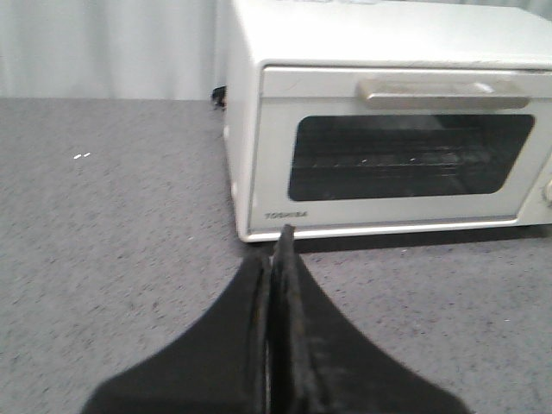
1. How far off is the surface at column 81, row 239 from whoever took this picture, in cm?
42.2 centimetres
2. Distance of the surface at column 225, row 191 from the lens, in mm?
508 millimetres
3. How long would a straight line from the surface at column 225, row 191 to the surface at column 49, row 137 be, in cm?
26.2 centimetres
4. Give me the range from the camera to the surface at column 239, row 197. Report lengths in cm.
39.1 centimetres
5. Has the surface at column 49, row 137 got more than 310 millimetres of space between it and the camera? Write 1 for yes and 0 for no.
1
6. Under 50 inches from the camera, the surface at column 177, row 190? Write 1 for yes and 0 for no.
1
